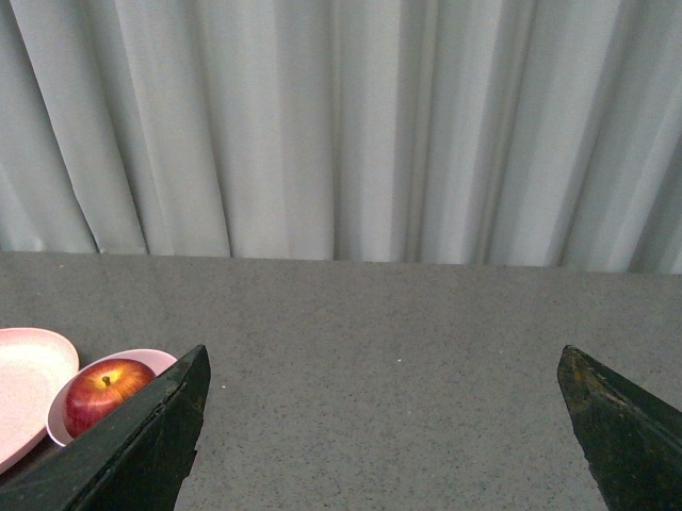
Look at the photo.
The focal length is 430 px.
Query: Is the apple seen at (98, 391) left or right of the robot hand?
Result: For the apple seen at (98, 391), it's left.
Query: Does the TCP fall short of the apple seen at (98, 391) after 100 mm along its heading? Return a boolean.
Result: true
